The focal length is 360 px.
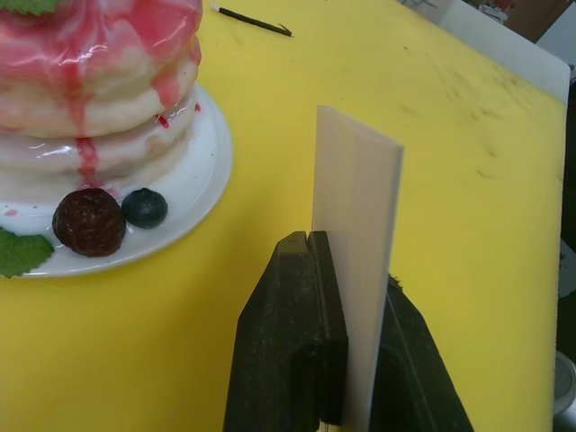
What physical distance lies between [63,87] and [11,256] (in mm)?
46

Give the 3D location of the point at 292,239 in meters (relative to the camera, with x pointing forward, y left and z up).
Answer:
(0.090, 0.000, -0.006)

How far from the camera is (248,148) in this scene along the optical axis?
0.165 m

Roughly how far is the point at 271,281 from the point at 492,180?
0.695 feet

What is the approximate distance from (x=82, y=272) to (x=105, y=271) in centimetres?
1.8

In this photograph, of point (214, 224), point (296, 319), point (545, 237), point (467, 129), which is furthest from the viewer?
point (467, 129)

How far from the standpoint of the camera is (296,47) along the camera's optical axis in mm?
244

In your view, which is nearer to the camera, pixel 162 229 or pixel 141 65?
pixel 141 65

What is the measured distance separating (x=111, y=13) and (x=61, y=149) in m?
0.036

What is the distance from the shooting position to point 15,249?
9.1 cm

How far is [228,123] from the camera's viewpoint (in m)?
0.170

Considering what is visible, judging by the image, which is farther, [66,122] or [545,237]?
[545,237]

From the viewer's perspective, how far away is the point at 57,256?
3.71 inches

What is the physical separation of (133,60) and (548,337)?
0.204 meters

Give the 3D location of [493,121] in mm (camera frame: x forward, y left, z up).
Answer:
(284, -163, 75)

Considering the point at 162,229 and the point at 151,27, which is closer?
the point at 151,27

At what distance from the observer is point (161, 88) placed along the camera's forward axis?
9.7cm

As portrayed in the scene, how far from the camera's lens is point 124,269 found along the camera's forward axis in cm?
11.6

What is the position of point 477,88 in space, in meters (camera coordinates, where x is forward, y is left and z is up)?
(0.314, -0.166, 0.112)

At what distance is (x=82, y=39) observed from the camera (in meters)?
0.074

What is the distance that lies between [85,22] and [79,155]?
3.3 cm

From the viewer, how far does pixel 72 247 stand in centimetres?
9.3

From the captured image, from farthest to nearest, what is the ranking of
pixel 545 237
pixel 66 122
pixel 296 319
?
pixel 545 237
pixel 66 122
pixel 296 319
